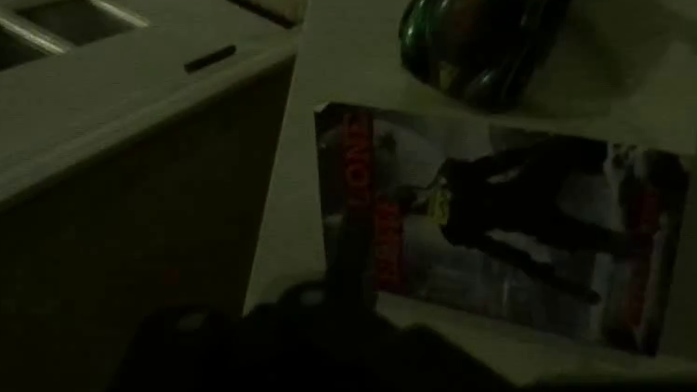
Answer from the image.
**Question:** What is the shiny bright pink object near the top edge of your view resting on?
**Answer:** The shiny object near the top is green, not pink, and it rests on a pale surface.

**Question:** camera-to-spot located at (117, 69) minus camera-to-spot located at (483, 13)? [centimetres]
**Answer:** 67.1

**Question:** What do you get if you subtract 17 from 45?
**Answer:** 28

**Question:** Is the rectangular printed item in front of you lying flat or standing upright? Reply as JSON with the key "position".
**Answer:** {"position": "lying flat"}

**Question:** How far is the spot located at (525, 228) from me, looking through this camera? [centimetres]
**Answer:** 30.8

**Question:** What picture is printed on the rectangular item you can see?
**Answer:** It shows a dark human-like figure with a yellow patch near its neck, against a greyish background.

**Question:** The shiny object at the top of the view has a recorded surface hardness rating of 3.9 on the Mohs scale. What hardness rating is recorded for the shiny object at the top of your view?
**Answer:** 3.9 on the Mohs scale

